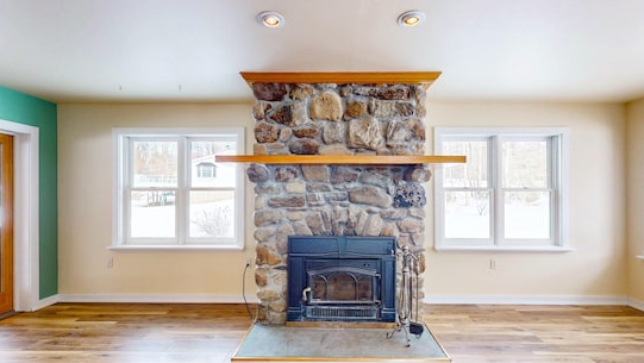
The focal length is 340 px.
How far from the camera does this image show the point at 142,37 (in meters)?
2.33

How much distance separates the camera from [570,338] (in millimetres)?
2850

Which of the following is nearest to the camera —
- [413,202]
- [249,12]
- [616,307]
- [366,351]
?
[249,12]

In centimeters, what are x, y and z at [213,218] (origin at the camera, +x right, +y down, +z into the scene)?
(-128, 44, 406)

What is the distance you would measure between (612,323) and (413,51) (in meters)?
3.25

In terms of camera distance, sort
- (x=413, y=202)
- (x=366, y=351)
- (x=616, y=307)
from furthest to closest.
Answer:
(x=616, y=307), (x=413, y=202), (x=366, y=351)

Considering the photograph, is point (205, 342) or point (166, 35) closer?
point (166, 35)

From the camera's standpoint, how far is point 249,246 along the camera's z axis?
3905 mm

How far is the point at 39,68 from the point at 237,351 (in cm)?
283

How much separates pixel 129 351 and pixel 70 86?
254cm

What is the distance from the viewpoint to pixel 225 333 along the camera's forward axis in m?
3.01

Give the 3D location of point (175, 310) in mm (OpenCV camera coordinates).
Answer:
(-1564, 1382, 3653)

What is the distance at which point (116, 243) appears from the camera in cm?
399

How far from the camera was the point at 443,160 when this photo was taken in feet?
8.85

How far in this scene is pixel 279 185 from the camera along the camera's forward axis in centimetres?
303

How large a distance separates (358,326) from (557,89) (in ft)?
9.90

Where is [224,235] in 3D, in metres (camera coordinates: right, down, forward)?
(-1.15, 0.64, 4.05)

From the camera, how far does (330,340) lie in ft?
8.76

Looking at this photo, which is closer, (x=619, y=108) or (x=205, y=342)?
(x=205, y=342)

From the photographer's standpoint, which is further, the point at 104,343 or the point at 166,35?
the point at 104,343

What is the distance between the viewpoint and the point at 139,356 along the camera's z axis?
2618 mm

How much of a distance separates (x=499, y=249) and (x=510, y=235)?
11.2 inches

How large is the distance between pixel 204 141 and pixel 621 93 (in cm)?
455
